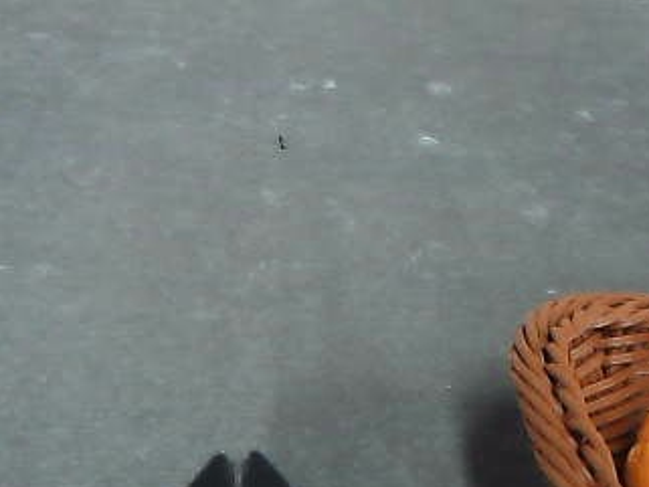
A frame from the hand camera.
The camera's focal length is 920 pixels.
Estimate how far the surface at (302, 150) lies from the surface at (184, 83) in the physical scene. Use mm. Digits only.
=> 104
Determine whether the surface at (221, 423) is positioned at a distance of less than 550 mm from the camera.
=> Yep.
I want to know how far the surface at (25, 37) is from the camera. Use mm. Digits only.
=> 580
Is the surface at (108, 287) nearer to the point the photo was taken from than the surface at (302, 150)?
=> Yep.
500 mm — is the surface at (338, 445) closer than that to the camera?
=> Yep.
